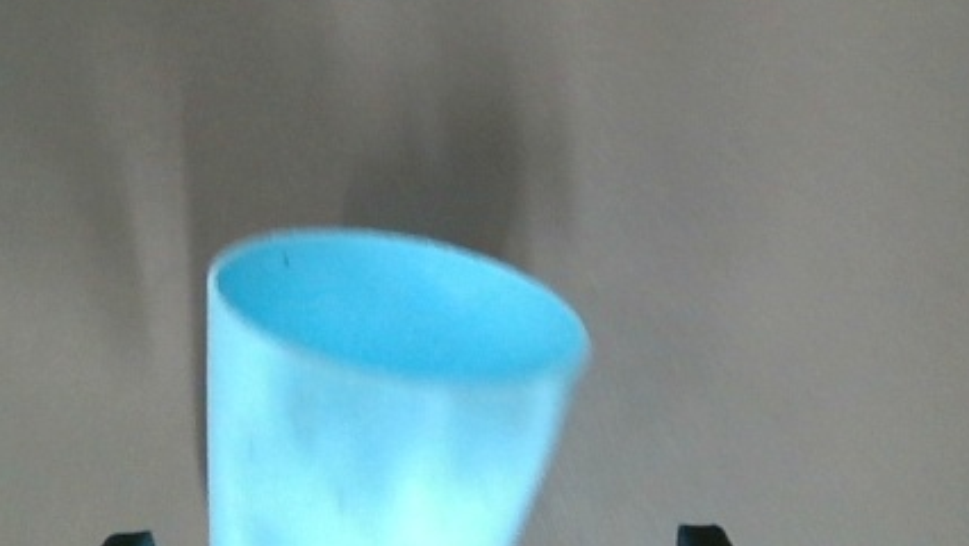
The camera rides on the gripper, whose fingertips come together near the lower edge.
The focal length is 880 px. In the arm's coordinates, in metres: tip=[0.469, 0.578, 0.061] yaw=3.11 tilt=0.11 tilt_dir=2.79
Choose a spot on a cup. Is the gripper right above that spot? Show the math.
Cup: at (442, 424)
Where the gripper would land: (417, 534)
Gap right in the image ≈ 0.004 m
Gap up in the image ≈ 0.023 m
Image right, in the arm's axes = (cos(yaw), sin(yaw)) = (cos(3.11), sin(3.11)) = (-1.000, 0.032)
Image up, in the arm's axes = (-sin(yaw), cos(yaw)) = (-0.032, -1.000)
Move = gap right · image right + gap up · image up = 0.004 · (-1.000, 0.032) + 0.023 · (-0.032, -1.000) = (-0.005, -0.023) m
Target = tip + move = (0.469, 0.578) + (-0.005, -0.023) = (0.464, 0.555) m
Length of the move = √((-0.005)² + (-0.023)²) = 0.024 m
Lined up (within 0.02 m)? 0.024 ≥ 0.02, so no
